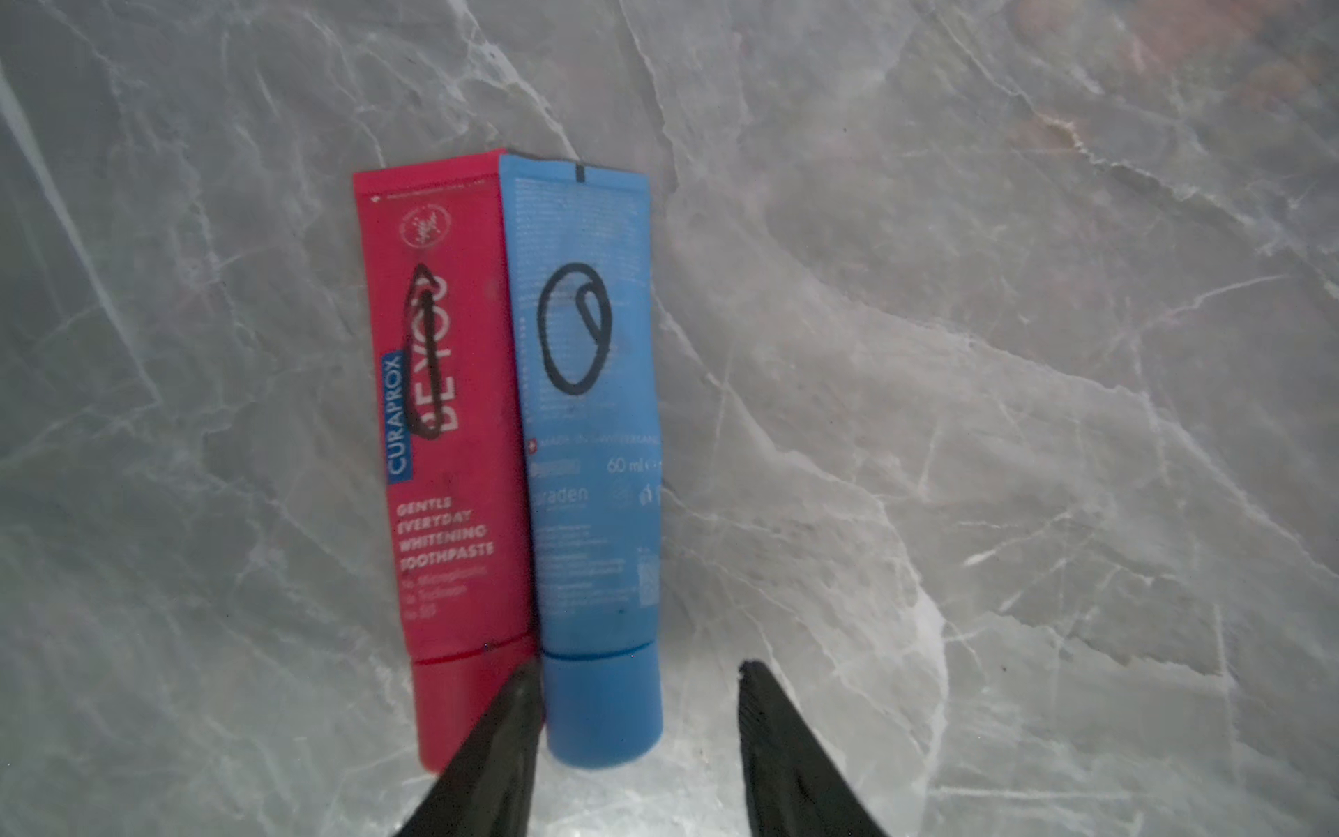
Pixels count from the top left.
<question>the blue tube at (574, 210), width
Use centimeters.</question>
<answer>3.4 centimeters.</answer>
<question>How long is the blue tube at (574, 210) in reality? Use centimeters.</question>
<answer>15.0 centimeters.</answer>
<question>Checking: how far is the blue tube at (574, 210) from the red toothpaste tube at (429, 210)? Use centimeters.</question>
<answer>4.2 centimeters.</answer>
